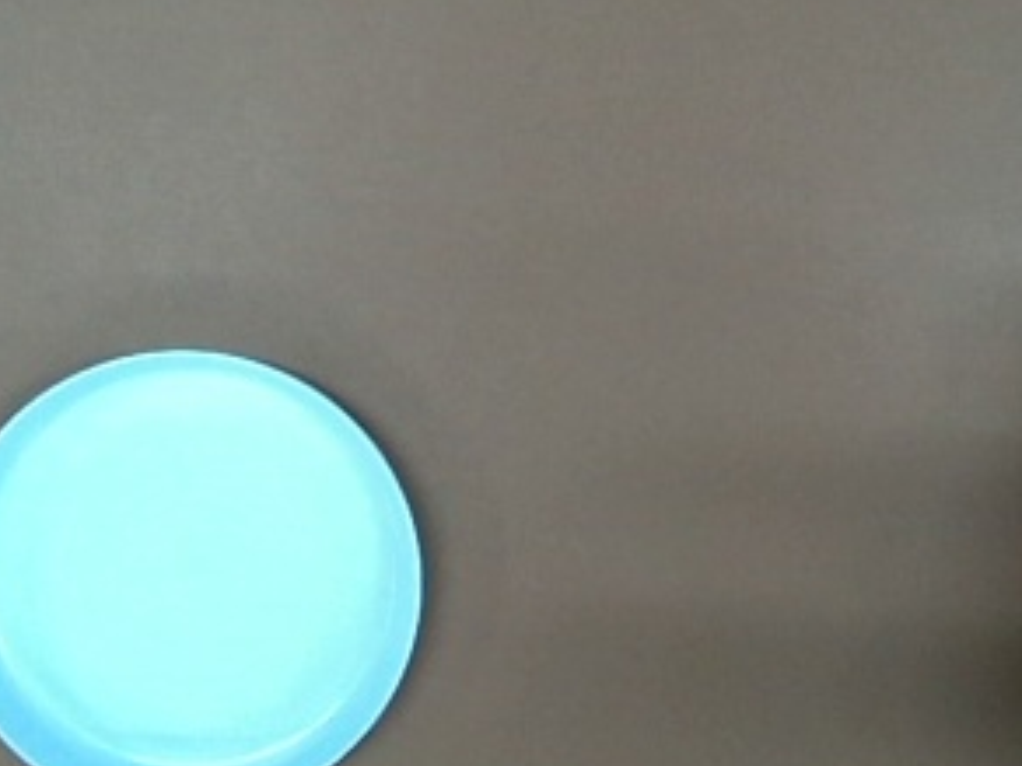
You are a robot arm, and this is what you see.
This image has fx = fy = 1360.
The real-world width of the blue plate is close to 19 centimeters.
